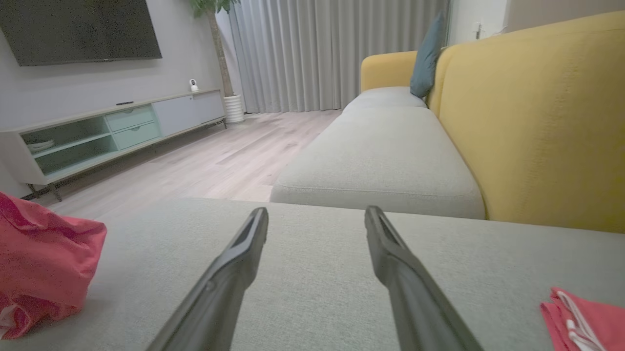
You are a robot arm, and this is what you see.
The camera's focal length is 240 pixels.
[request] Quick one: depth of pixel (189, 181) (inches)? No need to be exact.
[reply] Looks like 65 inches.
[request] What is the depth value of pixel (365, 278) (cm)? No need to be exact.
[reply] It's about 30 centimeters away.
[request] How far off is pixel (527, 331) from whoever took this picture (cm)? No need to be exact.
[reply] Roughly 22 centimeters from the viewpoint.
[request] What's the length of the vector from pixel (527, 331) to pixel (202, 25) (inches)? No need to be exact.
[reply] approx 159 inches
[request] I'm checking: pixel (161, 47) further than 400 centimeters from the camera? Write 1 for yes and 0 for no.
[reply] 0
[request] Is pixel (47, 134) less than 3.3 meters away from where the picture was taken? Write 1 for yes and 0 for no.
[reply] 1
